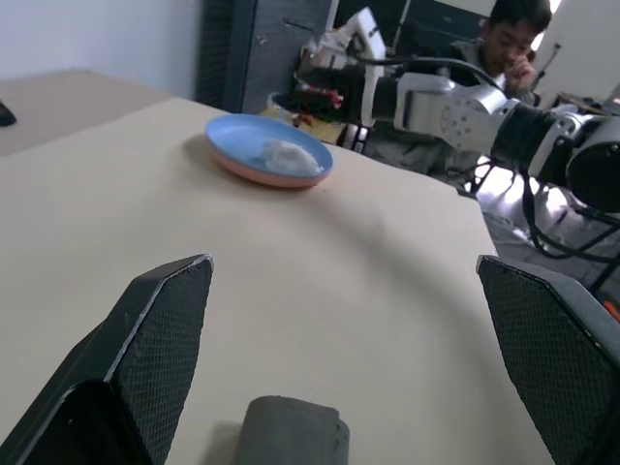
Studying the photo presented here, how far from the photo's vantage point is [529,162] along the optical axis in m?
0.363

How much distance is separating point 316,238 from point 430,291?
0.134 meters

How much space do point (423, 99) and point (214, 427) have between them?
0.364 meters

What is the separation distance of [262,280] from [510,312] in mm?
279

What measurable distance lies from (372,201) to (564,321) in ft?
1.603

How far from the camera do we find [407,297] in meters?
0.382

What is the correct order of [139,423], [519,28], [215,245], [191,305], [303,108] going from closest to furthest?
1. [139,423]
2. [191,305]
3. [215,245]
4. [303,108]
5. [519,28]

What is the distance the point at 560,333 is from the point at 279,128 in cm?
60.4

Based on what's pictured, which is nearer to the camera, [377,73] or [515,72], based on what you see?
[377,73]

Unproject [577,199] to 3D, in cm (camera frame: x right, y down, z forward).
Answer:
(23.5, -3.2, 33.6)

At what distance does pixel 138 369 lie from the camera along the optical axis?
6.3 centimetres

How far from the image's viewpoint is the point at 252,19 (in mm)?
979

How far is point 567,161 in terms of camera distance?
1.118 feet

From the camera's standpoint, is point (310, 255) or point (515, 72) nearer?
point (310, 255)

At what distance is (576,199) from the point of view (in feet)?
1.108

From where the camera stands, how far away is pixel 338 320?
33.2 cm

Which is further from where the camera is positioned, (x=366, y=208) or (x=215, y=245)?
(x=366, y=208)

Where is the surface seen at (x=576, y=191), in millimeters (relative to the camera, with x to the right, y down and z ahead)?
(231, -39, 331)

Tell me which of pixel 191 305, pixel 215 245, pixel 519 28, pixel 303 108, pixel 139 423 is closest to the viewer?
pixel 139 423

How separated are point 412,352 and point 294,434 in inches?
5.90

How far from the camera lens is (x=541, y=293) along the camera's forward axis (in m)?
0.076

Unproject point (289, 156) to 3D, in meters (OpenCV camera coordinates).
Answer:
(-0.030, -0.107, 0.522)

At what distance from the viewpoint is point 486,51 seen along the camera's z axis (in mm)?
1112
